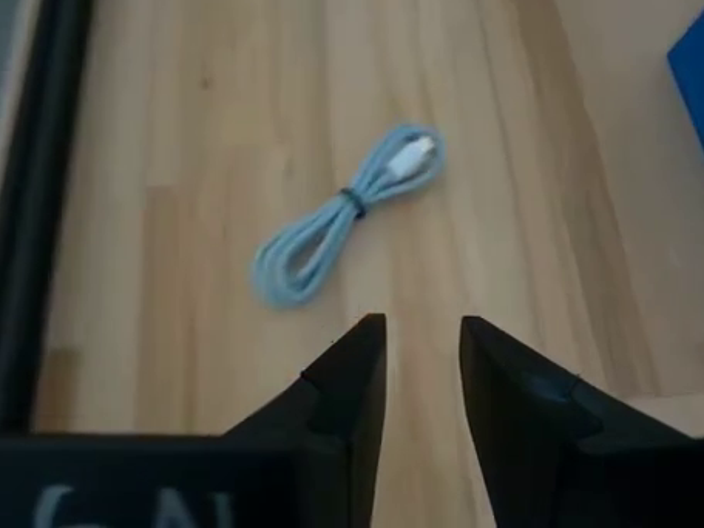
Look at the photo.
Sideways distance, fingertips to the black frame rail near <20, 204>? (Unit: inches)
7.0 inches left
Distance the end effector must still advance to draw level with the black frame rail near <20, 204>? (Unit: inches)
4.9 inches
